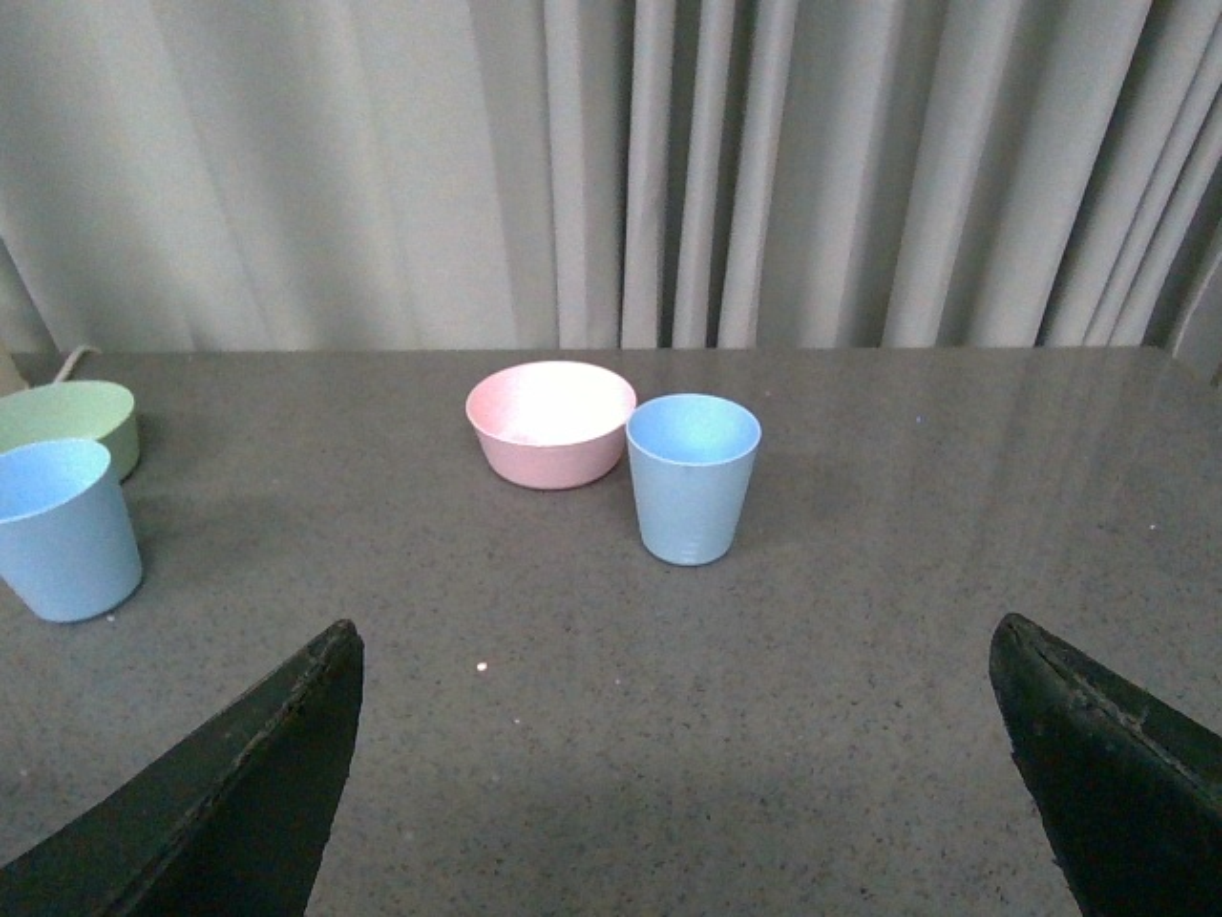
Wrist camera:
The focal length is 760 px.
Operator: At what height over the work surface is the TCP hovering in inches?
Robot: 9.0 in
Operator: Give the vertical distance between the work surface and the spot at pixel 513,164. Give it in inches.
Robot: 6.6 in
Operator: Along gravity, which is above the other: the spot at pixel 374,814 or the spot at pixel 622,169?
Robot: The spot at pixel 622,169
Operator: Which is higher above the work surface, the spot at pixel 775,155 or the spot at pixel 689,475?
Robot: The spot at pixel 775,155
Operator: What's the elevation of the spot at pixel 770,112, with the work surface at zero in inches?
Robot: 8.3 in
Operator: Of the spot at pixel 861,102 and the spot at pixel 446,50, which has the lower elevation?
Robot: The spot at pixel 861,102
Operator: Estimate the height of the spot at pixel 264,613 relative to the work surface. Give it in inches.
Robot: 0.0 in
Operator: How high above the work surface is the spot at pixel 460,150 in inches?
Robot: 7.0 in
